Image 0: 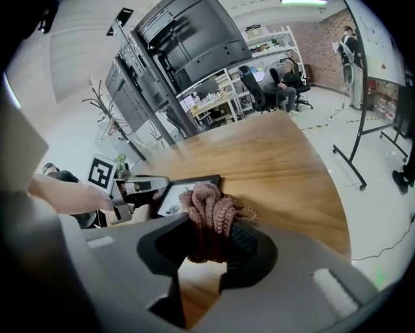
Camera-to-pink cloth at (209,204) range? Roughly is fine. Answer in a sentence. I'd say 9 cm.
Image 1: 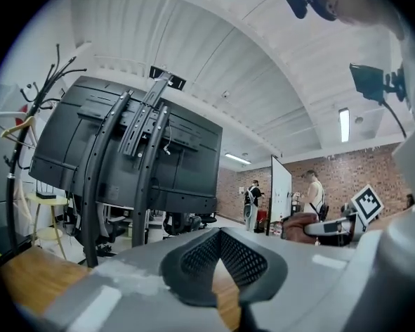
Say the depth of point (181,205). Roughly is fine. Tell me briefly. About 53 cm.
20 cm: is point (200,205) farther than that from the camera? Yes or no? yes
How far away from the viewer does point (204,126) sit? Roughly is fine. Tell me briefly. About 76 cm from the camera.
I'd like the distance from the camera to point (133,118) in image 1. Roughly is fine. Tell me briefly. 43 cm from the camera.
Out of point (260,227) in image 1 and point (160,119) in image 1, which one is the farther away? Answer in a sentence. Point (260,227) in image 1 lies farther out.
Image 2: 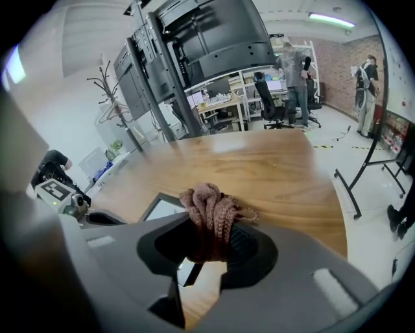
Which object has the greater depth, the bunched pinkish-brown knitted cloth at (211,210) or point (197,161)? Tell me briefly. Point (197,161), by depth.
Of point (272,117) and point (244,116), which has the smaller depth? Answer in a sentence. It's point (272,117).
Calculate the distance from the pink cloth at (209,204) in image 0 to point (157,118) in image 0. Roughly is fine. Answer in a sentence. That's roughly 68 cm.
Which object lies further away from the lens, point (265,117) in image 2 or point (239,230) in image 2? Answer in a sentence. It's point (265,117) in image 2.
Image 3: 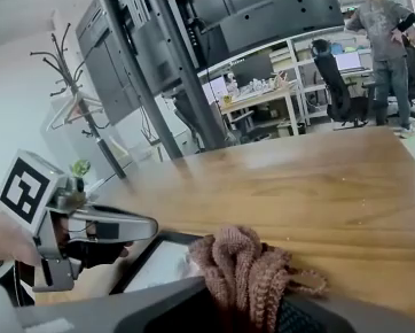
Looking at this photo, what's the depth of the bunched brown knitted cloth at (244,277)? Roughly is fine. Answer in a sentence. Its depth is about 8 cm.
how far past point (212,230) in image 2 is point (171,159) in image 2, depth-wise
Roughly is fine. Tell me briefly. Approximately 28 cm.
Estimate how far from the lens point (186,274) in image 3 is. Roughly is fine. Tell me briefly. Around 16 cm.
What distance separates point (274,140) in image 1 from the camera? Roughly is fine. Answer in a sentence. The depth is 282 cm.
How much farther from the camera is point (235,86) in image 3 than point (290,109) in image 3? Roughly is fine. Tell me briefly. By about 102 cm.
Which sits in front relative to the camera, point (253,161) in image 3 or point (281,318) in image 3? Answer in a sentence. The closer one is point (281,318) in image 3.
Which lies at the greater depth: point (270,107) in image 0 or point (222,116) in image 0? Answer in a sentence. It's point (222,116) in image 0.
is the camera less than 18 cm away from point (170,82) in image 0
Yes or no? no
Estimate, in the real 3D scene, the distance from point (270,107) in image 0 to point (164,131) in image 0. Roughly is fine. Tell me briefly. Close to 183 cm.
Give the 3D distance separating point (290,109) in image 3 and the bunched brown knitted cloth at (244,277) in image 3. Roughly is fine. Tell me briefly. Looks like 210 cm.
